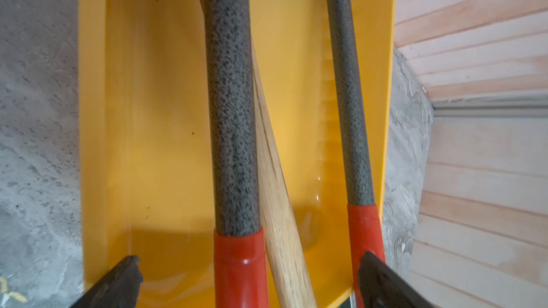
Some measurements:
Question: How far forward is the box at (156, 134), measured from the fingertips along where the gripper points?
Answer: Approx. 7.9 centimetres.

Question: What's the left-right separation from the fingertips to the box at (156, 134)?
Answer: Just about 6.3 centimetres to the left.

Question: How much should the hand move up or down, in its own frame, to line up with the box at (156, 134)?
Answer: I'd say 1.4 centimetres up.

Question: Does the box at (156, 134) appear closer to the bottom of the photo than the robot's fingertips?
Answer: No.

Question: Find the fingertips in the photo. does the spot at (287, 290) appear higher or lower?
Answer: The spot at (287, 290) is lower in the photo.

